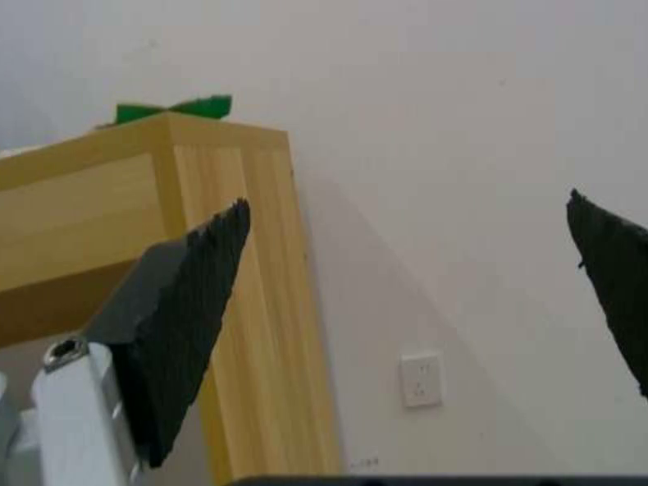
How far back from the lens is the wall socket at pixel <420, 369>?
86.1 centimetres
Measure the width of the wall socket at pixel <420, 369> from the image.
8.8 centimetres
